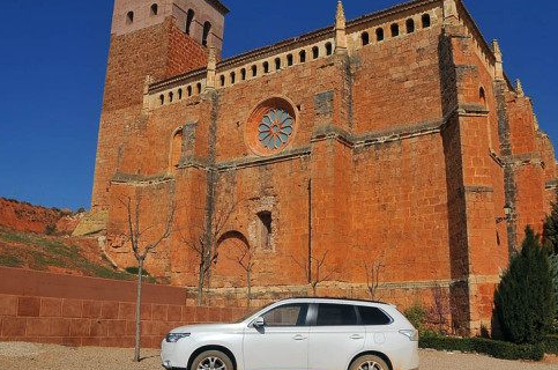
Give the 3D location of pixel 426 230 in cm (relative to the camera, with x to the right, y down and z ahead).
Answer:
(558, 172, 1916)

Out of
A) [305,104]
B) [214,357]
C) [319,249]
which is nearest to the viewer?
[214,357]

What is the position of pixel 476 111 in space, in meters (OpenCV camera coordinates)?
(7.09, -2.63, 18.12)

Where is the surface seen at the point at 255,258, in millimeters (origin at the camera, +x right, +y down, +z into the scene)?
(-1023, 3279, 23069)

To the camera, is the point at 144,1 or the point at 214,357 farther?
the point at 144,1

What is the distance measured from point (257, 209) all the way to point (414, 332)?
15.8 m

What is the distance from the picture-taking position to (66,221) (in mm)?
37698

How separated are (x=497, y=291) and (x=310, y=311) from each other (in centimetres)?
1007

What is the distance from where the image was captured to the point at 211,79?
26923mm

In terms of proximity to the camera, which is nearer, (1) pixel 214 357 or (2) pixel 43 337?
(1) pixel 214 357

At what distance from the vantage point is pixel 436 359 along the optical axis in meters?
14.0

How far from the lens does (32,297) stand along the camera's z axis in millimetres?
12027

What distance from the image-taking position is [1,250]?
63.6 ft

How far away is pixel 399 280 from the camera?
766 inches

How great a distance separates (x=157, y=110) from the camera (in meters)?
29.4

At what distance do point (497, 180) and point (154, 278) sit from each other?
16143mm

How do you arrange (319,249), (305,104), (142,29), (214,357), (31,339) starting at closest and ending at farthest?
1. (214,357)
2. (31,339)
3. (319,249)
4. (305,104)
5. (142,29)

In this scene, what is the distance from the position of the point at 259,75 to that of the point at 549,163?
1528 centimetres

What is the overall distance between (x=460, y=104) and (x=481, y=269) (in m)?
5.93

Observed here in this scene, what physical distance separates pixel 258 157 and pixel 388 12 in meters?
8.69

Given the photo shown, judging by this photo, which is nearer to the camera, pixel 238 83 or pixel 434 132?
pixel 434 132

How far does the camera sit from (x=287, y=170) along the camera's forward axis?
23.1m

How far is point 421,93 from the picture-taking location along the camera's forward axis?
20.6 meters
